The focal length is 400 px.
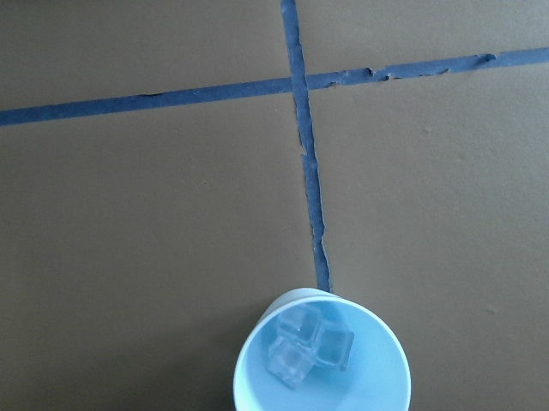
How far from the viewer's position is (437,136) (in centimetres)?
26.1

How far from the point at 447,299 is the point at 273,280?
11.4cm

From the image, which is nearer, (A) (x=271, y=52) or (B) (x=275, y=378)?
(B) (x=275, y=378)

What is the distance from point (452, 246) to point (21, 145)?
0.287 metres

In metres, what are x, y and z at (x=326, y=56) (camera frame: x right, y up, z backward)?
(0.033, 0.097, -0.261)

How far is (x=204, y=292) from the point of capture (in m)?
0.255

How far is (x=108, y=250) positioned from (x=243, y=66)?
14.8 cm

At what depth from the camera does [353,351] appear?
23.3 centimetres

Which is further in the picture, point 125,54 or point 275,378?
point 125,54

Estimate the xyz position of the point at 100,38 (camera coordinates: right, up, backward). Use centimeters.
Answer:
(-11.4, 10.9, -25.8)

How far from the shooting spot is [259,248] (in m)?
0.256

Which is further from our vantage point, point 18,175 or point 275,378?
point 18,175

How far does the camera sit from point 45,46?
0.257 m

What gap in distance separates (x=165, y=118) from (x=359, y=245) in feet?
0.496

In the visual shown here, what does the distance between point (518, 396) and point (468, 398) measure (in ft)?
0.108

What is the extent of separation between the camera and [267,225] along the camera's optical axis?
10.11 inches

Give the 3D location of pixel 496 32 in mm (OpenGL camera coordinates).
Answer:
(148, 115, -264)

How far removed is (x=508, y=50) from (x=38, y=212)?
1.071 feet

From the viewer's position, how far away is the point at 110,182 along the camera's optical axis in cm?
25.6

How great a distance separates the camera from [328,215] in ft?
0.847

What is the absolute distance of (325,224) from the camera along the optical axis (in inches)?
10.14
